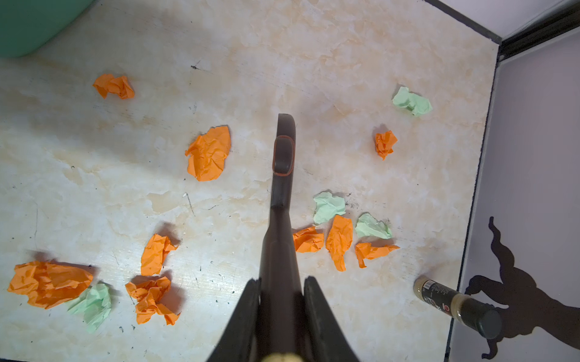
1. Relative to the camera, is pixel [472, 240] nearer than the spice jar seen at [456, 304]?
no
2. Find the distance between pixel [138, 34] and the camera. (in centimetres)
27.8 centimetres
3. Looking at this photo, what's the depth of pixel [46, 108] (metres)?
0.251 metres
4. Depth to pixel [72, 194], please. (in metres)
0.259 metres
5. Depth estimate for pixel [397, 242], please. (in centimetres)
38.7 centimetres
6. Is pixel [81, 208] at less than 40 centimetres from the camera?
yes
